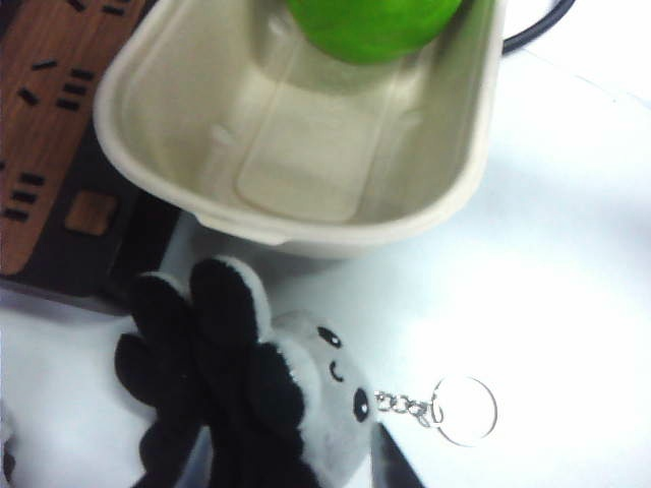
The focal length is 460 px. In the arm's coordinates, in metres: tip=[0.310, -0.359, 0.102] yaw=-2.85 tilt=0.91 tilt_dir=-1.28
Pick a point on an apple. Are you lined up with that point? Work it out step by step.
Apple: at (358, 31)
Spot straight below the gripper: (290, 430)
Gap right in the picture ≈ 0.016 m
Gap up in the picture ≈ 0.143 m
Picture right, in the arm's axes = (cos(yaw), sin(yaw)) = (cos(-2.85), sin(-2.85)) = (-0.958, -0.287)
Picture up, in the arm's axes = (-sin(yaw), cos(yaw)) = (0.287, -0.958)
Move = gap right × picture right + gap up × picture up = 0.016 × (-0.958, -0.287) + 0.143 × (0.287, -0.958) = (0.026, -0.142) m
Target = tip + move = (0.310, -0.359) + (0.026, -0.142) = (0.336, -0.501) m
Distance to move = √(0.026² + (-0.142)²) = 0.144 m
Lined up (within 0.02 m)? 0.144 ≥ 0.02, so no
